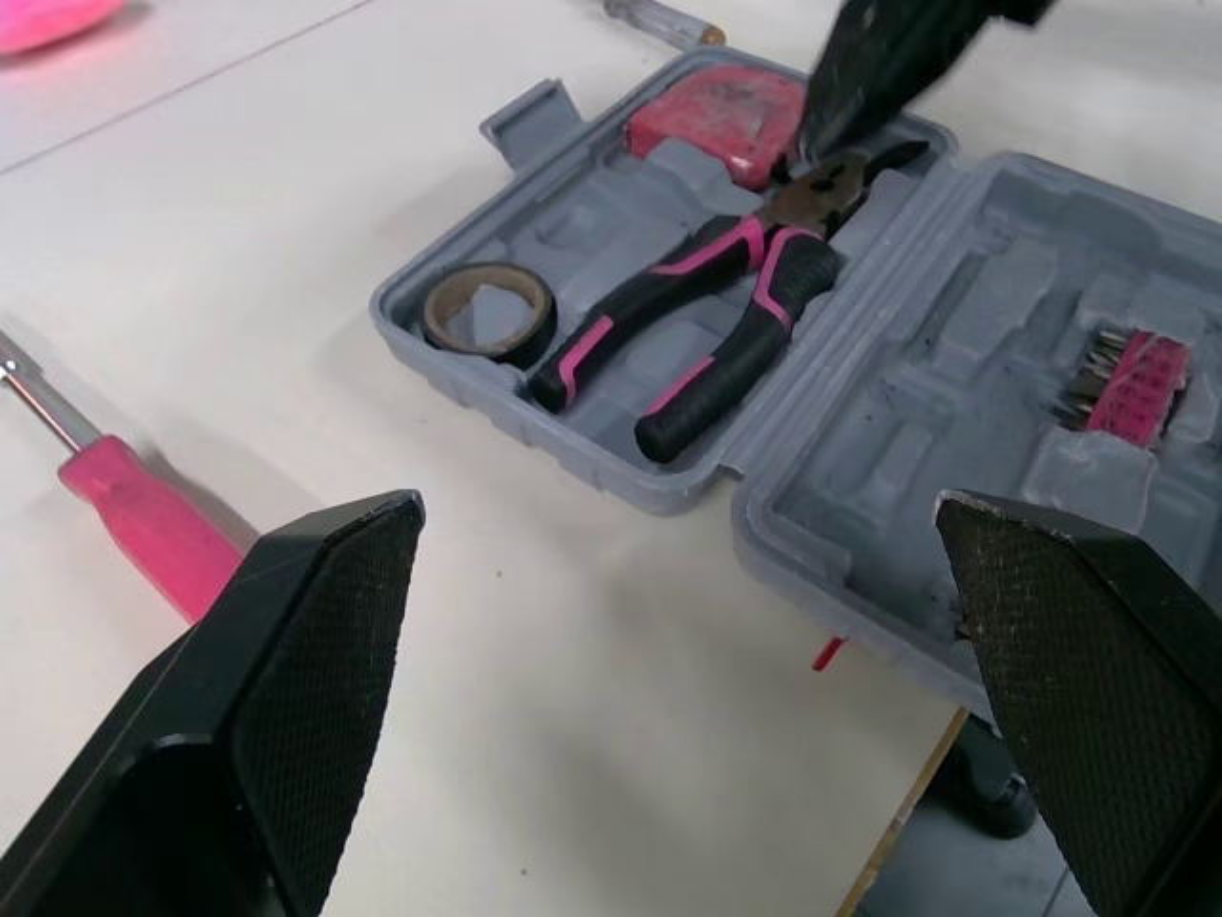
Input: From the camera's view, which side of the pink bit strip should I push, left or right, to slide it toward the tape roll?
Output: right
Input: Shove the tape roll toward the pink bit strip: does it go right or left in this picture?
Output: right
